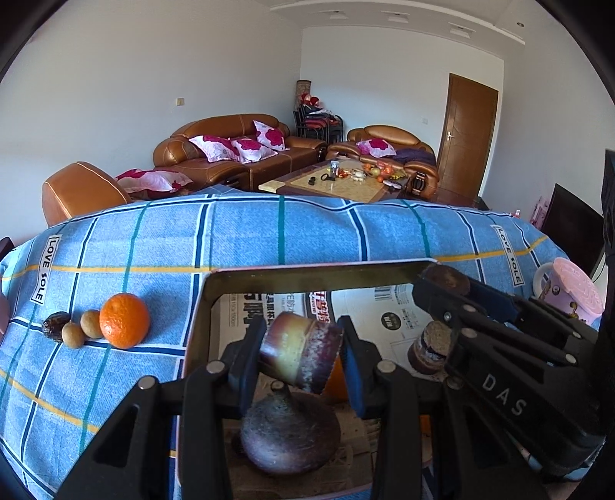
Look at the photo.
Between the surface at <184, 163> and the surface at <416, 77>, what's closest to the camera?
surface at <184, 163>
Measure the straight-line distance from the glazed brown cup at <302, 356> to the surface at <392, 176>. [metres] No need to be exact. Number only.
2.0
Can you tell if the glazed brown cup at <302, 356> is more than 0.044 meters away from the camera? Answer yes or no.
yes
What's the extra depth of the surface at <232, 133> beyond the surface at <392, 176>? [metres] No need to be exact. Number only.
0.6
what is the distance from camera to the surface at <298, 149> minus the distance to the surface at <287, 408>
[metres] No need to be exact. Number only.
2.7
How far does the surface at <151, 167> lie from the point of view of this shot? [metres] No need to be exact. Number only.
1.9
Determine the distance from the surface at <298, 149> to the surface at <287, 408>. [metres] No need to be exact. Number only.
3.1
